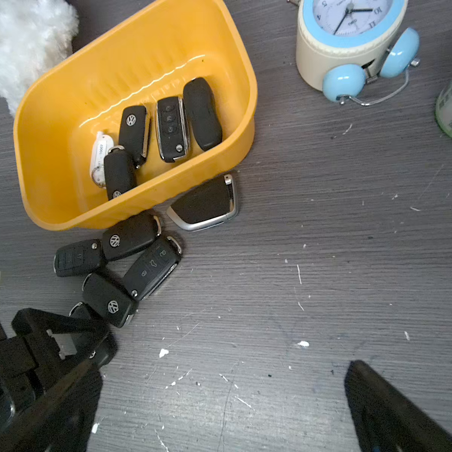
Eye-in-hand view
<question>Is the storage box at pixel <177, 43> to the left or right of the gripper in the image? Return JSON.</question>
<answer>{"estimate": "left"}</answer>
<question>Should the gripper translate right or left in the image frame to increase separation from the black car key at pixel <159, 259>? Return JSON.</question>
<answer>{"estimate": "right"}</answer>
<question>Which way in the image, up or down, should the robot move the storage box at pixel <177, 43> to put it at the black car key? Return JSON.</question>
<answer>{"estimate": "down"}</answer>
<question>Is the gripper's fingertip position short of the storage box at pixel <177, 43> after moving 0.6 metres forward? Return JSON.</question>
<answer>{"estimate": false}</answer>
